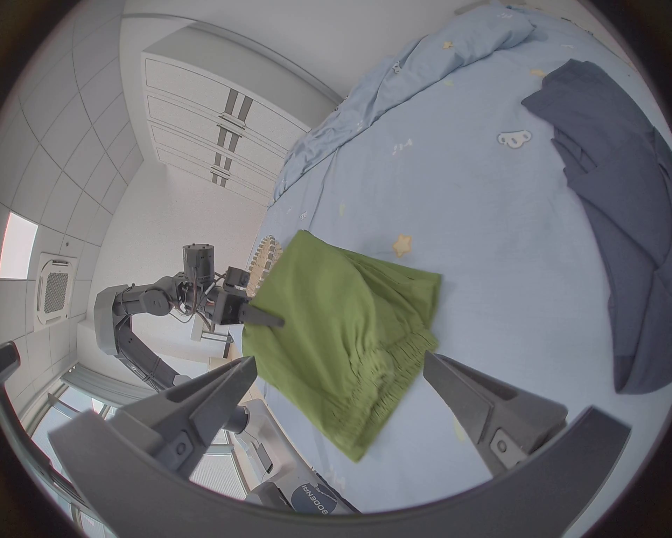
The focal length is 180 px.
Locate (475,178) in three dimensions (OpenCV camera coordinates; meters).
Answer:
(0.193, -0.126, 0.194)

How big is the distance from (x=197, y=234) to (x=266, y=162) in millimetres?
2054

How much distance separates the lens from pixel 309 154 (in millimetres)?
766

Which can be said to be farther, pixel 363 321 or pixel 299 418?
pixel 299 418

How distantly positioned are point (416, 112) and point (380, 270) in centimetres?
41.5

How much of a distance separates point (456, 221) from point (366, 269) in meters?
0.136

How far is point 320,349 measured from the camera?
23.9 cm

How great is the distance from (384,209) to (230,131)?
1.658 m

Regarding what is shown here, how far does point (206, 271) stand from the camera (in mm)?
271

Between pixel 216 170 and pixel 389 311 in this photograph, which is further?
pixel 216 170

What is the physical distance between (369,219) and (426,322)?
224mm

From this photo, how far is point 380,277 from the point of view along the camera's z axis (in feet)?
0.733

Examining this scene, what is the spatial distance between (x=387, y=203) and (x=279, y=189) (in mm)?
957

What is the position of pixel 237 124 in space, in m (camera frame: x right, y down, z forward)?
(-0.775, -1.152, 1.088)

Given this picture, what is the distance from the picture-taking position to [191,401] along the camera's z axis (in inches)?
1.71

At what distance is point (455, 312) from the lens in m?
0.177

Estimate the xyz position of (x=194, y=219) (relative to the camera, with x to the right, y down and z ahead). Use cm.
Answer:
(-235.8, -84.8, 251.6)

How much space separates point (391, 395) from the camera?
0.183 metres

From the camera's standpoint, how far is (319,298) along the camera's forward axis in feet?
0.818

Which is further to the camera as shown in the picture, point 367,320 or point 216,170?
point 216,170

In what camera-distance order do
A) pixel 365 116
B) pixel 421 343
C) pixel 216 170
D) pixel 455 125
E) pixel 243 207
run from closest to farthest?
pixel 421 343
pixel 455 125
pixel 365 116
pixel 216 170
pixel 243 207

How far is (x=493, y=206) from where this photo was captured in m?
0.169

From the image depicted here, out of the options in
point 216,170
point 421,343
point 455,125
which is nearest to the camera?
point 421,343
